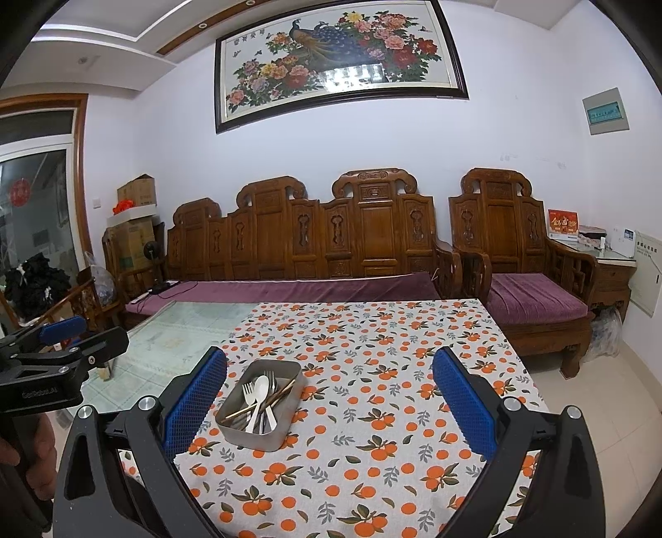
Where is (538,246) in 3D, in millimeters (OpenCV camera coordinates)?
(1329, -212, 1214)

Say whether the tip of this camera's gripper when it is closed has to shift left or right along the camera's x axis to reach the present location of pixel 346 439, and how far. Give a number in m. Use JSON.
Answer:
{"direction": "right", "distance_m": 0.028}

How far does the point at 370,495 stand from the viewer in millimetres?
266

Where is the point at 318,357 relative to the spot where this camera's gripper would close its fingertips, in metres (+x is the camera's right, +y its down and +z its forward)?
(-0.029, 0.163, 0.498)

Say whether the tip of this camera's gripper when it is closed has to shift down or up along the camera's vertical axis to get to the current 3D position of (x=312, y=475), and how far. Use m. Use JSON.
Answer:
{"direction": "down", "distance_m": 0.270}

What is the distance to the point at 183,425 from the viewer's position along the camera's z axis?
68mm

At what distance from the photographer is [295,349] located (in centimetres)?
66.9

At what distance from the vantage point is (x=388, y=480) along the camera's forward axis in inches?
11.31

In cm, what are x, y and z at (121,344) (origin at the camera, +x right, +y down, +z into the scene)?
(-14.4, 4.5, 12.8)

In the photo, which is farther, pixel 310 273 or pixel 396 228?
pixel 310 273

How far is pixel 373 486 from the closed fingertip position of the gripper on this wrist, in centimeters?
31.5

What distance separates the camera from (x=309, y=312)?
0.888 meters

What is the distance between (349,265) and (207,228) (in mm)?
1142

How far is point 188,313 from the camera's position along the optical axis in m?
0.970

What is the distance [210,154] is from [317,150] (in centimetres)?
88.4

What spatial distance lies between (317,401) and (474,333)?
468 mm

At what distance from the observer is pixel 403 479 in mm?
283

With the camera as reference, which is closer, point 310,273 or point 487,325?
point 487,325

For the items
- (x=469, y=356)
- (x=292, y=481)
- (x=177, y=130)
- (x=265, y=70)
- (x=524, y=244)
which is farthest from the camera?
(x=177, y=130)

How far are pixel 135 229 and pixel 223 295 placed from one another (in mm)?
1136

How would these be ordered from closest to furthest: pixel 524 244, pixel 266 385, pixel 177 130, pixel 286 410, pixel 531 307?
pixel 286 410, pixel 266 385, pixel 531 307, pixel 524 244, pixel 177 130

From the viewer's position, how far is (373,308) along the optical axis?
0.860 metres

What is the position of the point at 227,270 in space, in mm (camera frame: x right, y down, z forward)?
(-750, -62, 1774)

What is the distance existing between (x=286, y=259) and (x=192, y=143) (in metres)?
1.316

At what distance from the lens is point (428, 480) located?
0.271 m

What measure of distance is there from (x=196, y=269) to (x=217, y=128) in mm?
1131

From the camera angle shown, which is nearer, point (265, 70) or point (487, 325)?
point (487, 325)
